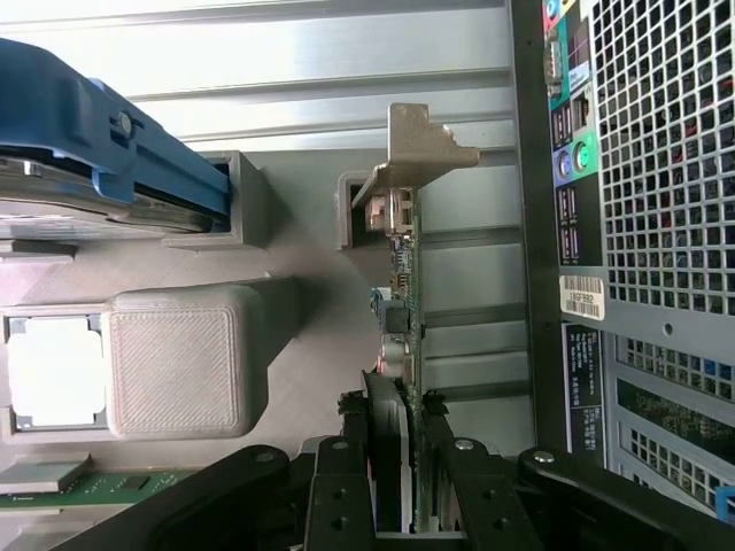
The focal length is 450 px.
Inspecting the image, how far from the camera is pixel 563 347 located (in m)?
0.216

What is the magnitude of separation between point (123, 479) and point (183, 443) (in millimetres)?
30

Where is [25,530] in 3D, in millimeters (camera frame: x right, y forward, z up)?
(-170, 223, -125)

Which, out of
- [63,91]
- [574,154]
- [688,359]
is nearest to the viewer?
[63,91]

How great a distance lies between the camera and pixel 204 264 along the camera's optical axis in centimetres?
22.3

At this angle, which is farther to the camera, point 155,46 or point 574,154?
point 155,46

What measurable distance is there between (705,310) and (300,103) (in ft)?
0.621

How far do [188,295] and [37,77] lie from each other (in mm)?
42

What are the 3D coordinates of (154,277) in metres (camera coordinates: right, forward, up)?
(-0.105, 0.222, 0.002)

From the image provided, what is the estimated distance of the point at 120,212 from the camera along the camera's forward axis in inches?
4.71

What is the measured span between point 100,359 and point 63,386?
0.021 m

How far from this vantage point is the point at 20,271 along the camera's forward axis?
219 mm

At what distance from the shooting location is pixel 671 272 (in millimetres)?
142

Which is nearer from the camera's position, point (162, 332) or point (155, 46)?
point (162, 332)

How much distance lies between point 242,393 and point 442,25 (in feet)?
0.697

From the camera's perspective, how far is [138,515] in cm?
7.9

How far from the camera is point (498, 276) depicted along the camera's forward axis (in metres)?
0.230

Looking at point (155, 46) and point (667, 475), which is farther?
point (155, 46)

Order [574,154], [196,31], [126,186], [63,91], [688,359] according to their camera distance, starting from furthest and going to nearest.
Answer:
[196,31] → [574,154] → [688,359] → [126,186] → [63,91]

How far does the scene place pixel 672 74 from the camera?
0.436 feet

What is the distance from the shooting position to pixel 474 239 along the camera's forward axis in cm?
22.9

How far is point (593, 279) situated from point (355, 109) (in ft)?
0.448

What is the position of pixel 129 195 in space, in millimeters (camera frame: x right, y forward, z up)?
(-55, 104, 20)
